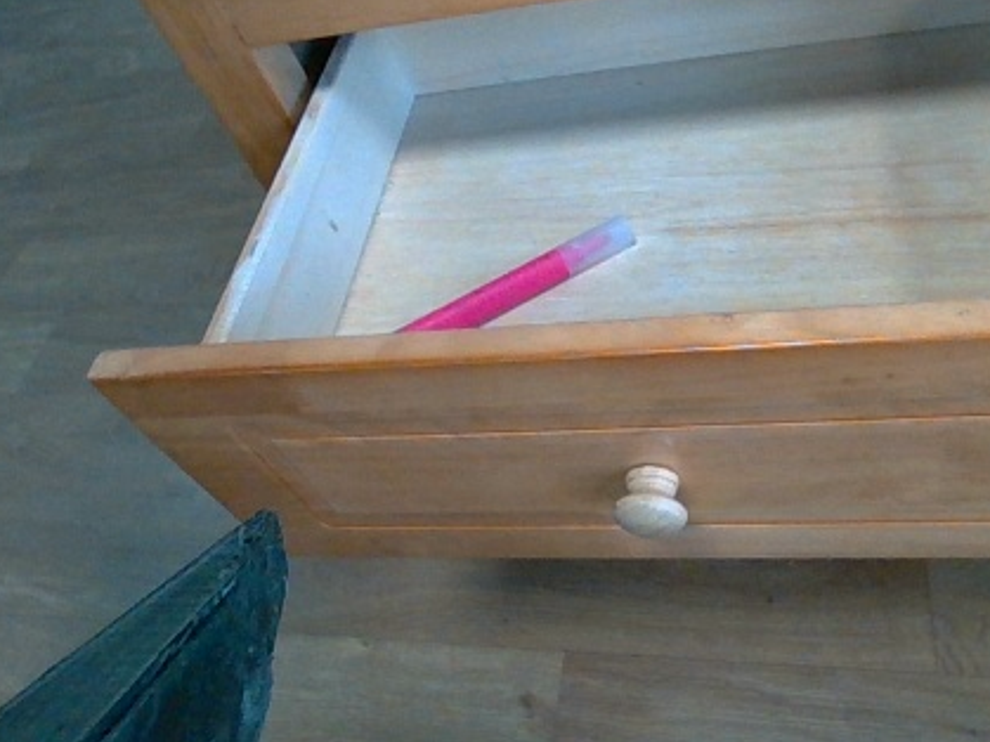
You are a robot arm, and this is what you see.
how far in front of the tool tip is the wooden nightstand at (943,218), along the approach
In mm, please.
Moving straight along its axis, the tool tip reaches the level of the wooden nightstand at (943,218) after 305 mm.
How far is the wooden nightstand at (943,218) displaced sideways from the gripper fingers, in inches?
The lateral move that lines the hand up with the wooden nightstand at (943,218) is 6.0 in to the right.
